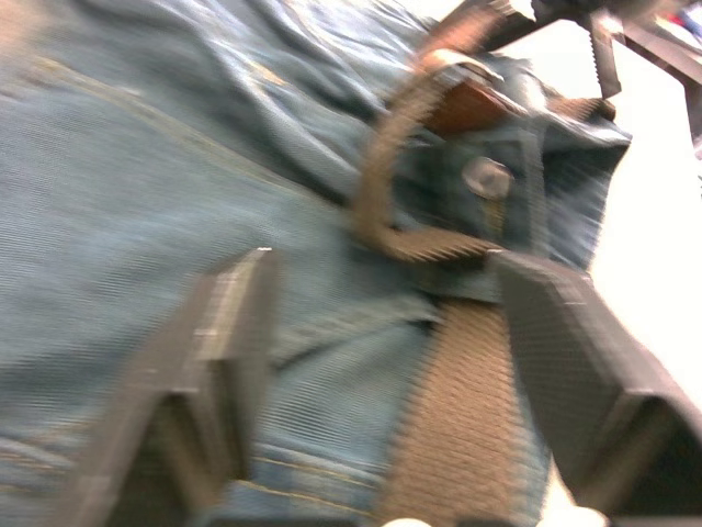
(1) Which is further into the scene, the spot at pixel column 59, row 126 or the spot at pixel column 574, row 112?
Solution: the spot at pixel column 574, row 112
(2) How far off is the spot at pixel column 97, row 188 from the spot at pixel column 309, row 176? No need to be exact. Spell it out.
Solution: nine centimetres
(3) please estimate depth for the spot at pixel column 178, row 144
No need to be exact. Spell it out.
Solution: twenty centimetres
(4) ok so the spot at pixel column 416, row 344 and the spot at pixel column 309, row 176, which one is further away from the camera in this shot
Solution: the spot at pixel column 309, row 176
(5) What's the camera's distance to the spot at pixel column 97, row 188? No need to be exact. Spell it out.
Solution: seventeen centimetres
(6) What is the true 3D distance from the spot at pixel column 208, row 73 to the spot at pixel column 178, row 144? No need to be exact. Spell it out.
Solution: five centimetres
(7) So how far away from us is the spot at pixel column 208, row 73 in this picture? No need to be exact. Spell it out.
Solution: twenty-two centimetres
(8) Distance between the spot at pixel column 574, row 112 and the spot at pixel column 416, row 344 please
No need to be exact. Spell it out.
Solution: sixteen centimetres
